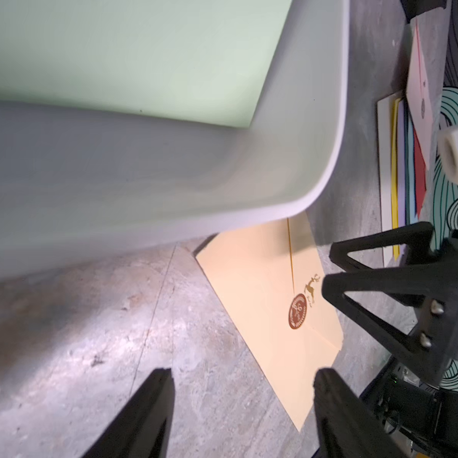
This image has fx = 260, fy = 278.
Which way should the gripper move sideways to back away from the maroon seal, right or left, from the camera's view?
[A] left
[B] right
A
A card covers exactly one half of the image, right or left. Which half must it be if the maroon seal is hidden?
[A] right
[B] left
A
